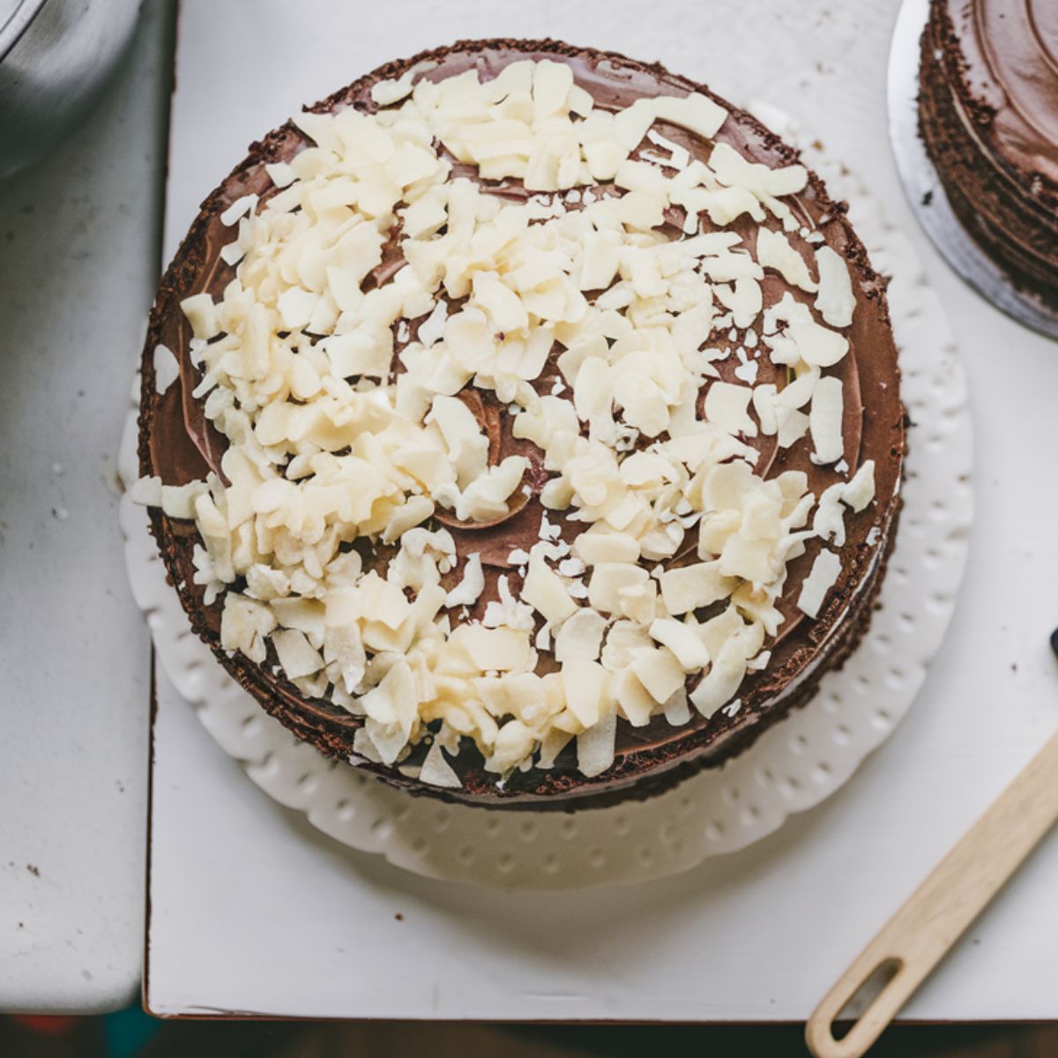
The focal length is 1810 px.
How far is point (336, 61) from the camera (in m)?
0.598
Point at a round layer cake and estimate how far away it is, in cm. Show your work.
Position in the image: (520, 427)
Edge pixels: (213, 194), (832, 665)
Apparent size = √((832 − 213)² + (665 − 194)²) = 778 px
Actual size ≈ 20.3 cm
Depth = focal length × actual size ÷ apparent size = 1810 × 20.3 ÷ 778 = 47.2 cm
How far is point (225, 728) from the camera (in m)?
0.553
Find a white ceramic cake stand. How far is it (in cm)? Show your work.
Position in the image: (698, 798)
Edge pixels: (311, 823), (972, 512)
Apparent size = √((972 − 311)² + (823 − 512)²) = 731 px
Actual size ≈ 22.0 cm
Depth = focal length × actual size ÷ apparent size = 1810 × 22.0 ÷ 731 = 54.5 cm
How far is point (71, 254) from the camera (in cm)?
60.5
